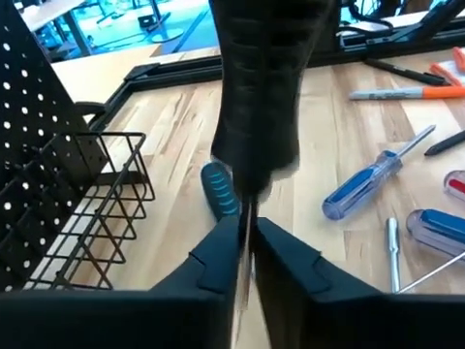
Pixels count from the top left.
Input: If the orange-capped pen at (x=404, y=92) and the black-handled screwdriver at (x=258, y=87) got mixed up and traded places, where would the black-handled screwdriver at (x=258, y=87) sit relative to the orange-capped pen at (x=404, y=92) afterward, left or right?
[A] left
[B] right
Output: B
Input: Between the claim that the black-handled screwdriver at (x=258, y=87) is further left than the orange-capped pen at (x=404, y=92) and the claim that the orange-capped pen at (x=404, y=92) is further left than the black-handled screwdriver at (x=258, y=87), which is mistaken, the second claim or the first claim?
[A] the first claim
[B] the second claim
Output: B
